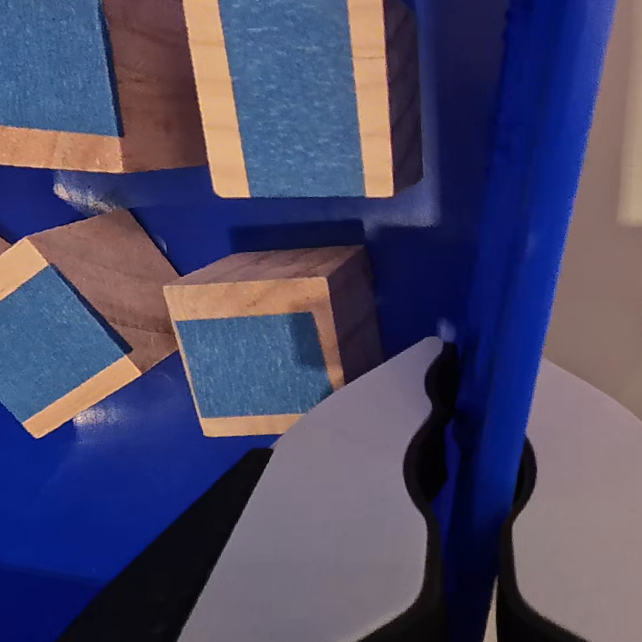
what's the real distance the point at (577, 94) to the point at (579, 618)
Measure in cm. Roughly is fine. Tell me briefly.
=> My estimate is 6 cm.
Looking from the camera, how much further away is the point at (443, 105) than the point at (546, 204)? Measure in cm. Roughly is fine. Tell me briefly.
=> Looks like 8 cm.
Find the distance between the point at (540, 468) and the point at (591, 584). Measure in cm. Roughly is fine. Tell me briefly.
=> 2 cm
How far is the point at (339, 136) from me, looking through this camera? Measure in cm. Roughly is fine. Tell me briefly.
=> About 13 cm.
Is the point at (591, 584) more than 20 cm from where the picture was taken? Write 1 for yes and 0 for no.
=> 0
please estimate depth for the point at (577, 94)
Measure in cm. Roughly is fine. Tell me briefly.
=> 7 cm, roughly.
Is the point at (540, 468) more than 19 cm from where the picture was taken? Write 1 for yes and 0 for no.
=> 0
